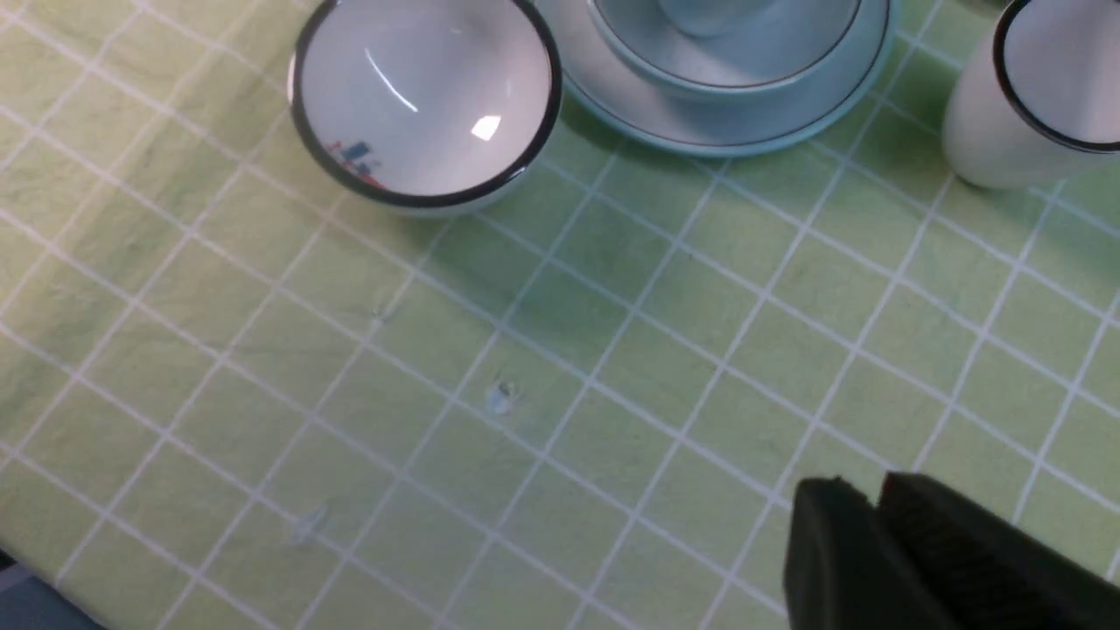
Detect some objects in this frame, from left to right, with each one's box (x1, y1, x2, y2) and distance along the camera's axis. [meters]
- white bowl: [289, 0, 562, 217]; 0.364 m
- white plate: [536, 0, 897, 157]; 0.377 m
- white plate: [588, 0, 861, 95]; 0.355 m
- white mug: [942, 0, 1120, 188]; 0.330 m

